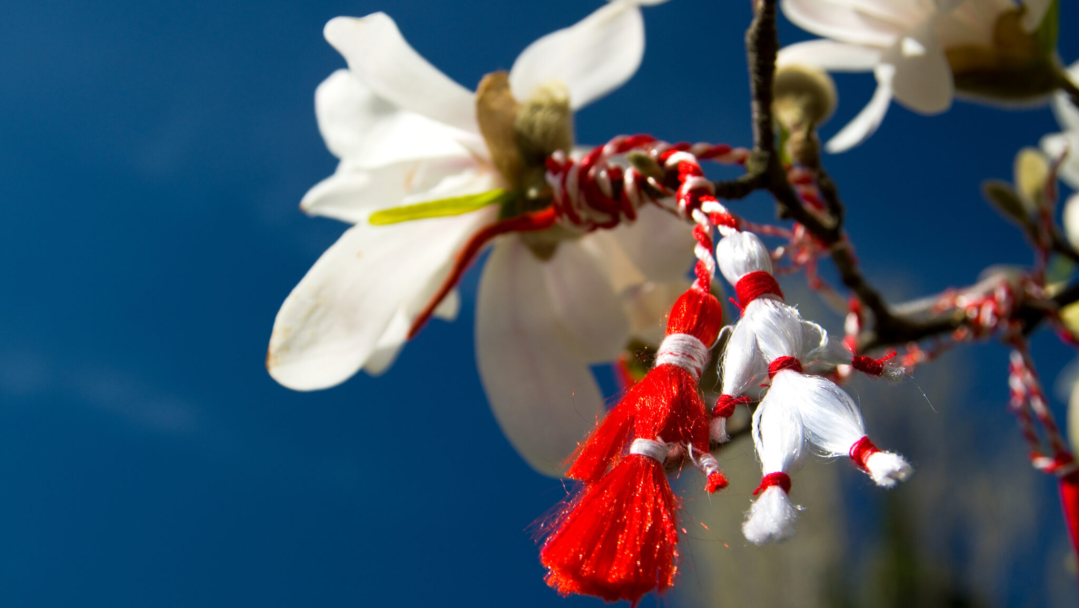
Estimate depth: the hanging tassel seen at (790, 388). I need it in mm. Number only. 166
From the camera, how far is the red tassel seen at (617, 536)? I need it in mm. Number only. 170
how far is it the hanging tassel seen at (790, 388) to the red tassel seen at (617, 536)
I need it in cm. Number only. 3.9
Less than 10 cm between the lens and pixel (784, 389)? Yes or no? No.
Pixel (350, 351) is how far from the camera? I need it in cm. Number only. 25.0
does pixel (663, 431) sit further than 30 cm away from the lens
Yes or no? No.
